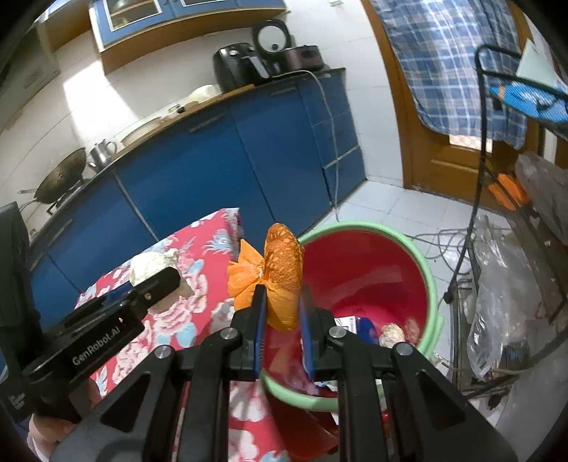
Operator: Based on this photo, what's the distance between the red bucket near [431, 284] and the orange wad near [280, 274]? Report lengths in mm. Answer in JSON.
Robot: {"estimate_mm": 183}
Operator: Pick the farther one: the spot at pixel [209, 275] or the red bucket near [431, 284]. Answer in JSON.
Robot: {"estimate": "spot at pixel [209, 275]"}
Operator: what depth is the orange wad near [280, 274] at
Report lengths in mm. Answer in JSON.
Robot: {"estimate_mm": 117}
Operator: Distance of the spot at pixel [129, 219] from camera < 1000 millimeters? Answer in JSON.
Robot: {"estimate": true}
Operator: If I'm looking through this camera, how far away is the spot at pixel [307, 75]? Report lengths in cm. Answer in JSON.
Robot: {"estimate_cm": 84.2}
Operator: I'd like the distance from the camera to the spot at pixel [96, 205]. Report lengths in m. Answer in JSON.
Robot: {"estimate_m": 0.510}
